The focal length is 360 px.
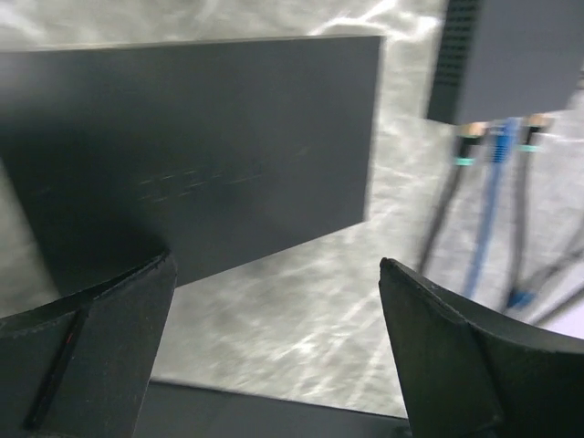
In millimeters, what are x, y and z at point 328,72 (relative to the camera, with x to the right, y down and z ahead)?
(16, -66, 157)

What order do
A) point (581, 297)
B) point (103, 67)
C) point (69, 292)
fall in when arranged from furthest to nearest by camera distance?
point (581, 297) → point (69, 292) → point (103, 67)

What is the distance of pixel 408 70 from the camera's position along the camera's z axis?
215 millimetres

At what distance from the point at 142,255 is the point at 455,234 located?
282 millimetres

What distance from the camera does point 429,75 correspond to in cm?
22.6

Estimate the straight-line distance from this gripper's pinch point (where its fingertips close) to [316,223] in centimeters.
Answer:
4.9

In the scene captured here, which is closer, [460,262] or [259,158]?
[259,158]

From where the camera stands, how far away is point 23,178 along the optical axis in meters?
0.113

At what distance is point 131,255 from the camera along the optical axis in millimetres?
144

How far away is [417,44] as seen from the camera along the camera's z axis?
0.211 metres

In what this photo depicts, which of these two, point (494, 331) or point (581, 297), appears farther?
point (581, 297)

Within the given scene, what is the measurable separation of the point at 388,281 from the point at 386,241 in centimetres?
14.5

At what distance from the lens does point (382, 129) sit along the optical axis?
0.736ft

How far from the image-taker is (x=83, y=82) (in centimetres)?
11.1

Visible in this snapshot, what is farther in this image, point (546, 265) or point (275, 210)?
point (546, 265)

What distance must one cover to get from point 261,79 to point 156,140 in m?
0.048

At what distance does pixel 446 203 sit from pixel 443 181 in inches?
0.97

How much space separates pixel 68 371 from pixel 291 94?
0.124 m

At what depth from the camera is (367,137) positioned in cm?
18.6

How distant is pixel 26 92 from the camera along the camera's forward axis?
0.342 feet

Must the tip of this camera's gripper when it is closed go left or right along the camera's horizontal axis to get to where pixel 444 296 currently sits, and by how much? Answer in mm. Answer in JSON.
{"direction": "right", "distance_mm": 50}

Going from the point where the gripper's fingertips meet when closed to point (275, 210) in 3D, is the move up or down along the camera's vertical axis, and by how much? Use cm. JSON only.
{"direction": "up", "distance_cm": 2.3}

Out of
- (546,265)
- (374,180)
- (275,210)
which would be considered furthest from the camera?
(546,265)

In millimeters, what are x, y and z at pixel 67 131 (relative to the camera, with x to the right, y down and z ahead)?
(-72, -29, 114)

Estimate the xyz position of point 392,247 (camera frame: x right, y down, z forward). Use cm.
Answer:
(8.1, 2.1, 28.3)

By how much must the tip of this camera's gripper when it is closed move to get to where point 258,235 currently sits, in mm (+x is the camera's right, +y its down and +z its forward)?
(-10, -11, 25)

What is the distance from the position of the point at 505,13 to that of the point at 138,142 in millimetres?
214
